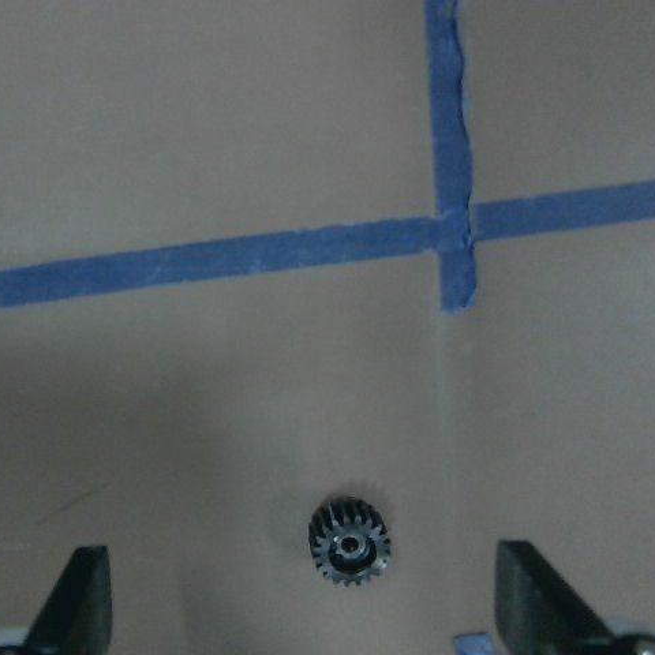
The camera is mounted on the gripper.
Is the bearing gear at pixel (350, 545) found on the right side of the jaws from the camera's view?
Yes
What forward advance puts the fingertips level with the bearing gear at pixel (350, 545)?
Approx. 1.7cm.
